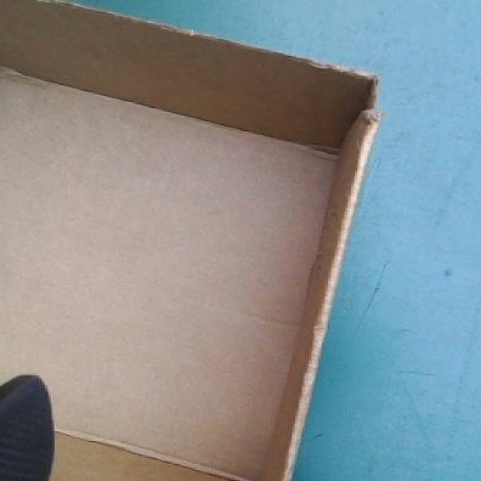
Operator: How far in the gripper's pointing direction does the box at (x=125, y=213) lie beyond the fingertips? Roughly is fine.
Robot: Approximately 0.20 meters
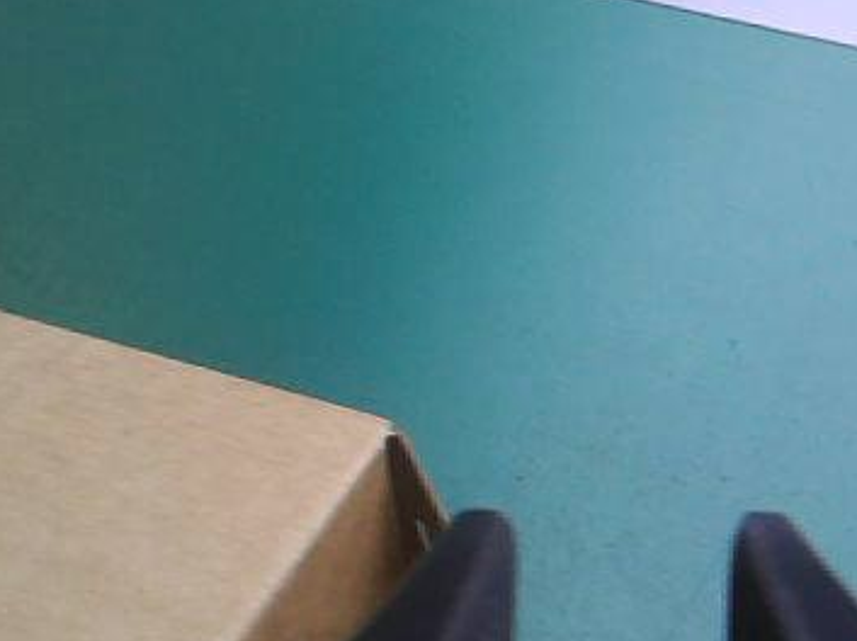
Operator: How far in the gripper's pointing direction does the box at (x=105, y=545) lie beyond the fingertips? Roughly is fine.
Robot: Approximately 0.11 meters
